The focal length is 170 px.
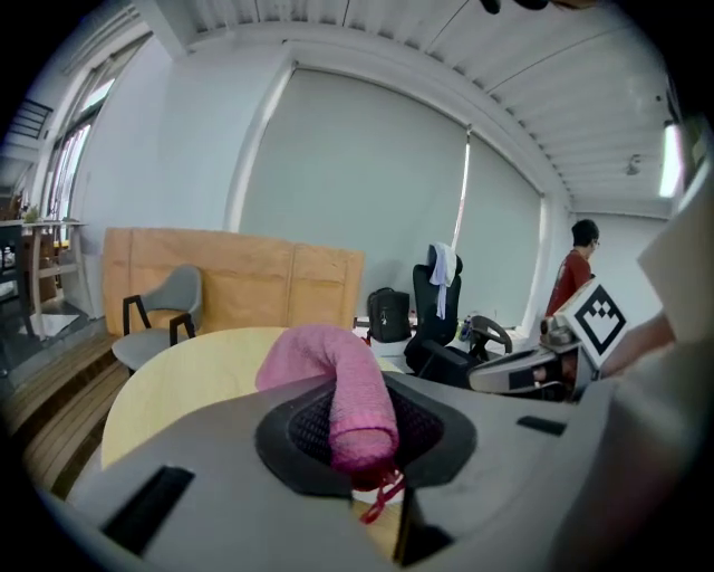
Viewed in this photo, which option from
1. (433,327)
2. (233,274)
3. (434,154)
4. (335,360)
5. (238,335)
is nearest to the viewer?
(335,360)

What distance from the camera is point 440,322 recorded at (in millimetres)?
1071

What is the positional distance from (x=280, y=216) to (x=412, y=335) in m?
1.362

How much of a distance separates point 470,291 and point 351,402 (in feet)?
6.229

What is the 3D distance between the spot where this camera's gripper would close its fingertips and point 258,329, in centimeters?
48.1

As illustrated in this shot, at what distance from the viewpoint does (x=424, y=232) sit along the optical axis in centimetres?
134.5

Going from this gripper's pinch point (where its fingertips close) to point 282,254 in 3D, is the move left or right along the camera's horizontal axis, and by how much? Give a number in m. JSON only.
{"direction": "left", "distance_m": 0.437}

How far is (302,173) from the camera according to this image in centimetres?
103.0

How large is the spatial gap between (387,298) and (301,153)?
1272 mm

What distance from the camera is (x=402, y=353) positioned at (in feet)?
3.803

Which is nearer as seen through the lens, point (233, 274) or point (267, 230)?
point (233, 274)

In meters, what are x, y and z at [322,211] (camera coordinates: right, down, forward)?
(-0.260, -0.539, 1.124)

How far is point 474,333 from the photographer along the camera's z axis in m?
1.100

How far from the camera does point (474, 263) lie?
151.9cm

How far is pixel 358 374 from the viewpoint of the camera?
8.0cm

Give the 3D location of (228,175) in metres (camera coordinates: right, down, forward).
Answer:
(-0.792, -0.671, 0.748)

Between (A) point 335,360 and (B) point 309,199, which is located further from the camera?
(B) point 309,199

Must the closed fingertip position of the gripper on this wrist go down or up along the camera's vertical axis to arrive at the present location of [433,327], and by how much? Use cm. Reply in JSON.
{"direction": "down", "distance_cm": 21.9}

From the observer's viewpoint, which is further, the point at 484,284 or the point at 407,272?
the point at 484,284

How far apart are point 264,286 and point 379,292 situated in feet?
2.691

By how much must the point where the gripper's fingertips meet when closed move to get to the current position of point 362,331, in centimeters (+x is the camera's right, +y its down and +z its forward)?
(1.3, 30.3, 121.3)

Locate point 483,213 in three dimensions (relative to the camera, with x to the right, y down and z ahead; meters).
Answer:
(1.294, -0.763, 1.434)

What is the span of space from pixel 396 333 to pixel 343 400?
123.4 cm

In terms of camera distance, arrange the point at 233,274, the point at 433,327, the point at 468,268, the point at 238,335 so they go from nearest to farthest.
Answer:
the point at 238,335, the point at 233,274, the point at 433,327, the point at 468,268

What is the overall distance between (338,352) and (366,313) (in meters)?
1.288

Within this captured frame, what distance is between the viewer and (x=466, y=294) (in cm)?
156.4

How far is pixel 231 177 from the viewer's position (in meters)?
0.756
